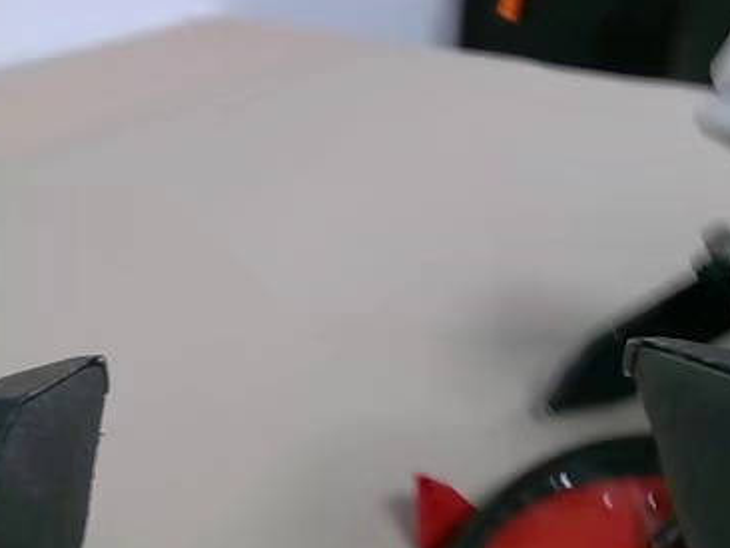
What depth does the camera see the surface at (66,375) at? 8.9 cm
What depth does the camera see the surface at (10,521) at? 6.8 cm
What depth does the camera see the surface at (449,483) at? 25.5 cm
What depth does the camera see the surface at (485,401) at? 29.2 cm
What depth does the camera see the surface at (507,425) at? 28.2 cm
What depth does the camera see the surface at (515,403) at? 29.2 cm
